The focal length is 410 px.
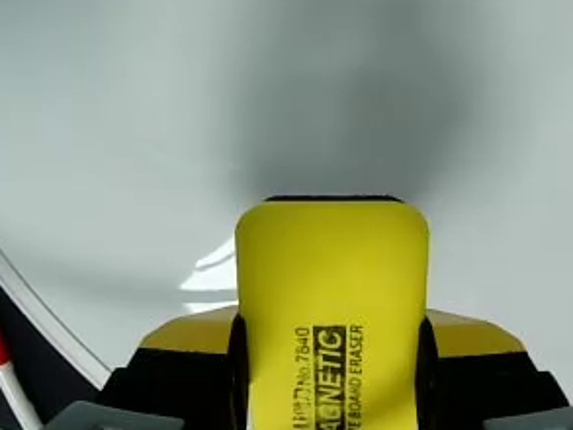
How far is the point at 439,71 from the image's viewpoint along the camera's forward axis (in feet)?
0.514

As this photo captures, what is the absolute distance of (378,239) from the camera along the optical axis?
0.092 meters

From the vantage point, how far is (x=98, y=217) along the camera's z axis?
0.174m

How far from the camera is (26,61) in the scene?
159 mm

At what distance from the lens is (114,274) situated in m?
0.179

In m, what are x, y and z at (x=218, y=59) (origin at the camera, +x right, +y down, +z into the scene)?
(-0.029, -0.062, 0.158)

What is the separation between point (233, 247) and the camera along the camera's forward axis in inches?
6.88

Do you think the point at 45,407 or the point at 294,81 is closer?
the point at 294,81

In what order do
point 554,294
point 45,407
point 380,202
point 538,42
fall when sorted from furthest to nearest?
point 45,407 → point 554,294 → point 538,42 → point 380,202

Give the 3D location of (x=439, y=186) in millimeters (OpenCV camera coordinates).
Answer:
(65, -11, 168)

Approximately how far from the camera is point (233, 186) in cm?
16.9

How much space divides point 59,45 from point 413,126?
16.3 centimetres

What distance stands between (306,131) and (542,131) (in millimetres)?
110

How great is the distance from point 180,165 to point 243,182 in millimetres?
27

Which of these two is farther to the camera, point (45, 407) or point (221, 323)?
point (45, 407)

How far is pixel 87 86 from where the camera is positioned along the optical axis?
0.161 meters

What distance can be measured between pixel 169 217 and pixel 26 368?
146 millimetres

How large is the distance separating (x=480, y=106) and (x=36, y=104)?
20.2cm

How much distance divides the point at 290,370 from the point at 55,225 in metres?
0.138

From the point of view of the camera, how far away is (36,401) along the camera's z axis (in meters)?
0.207

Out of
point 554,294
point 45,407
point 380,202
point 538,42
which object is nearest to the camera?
point 380,202

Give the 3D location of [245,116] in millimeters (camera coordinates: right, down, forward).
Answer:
(-17, -39, 163)
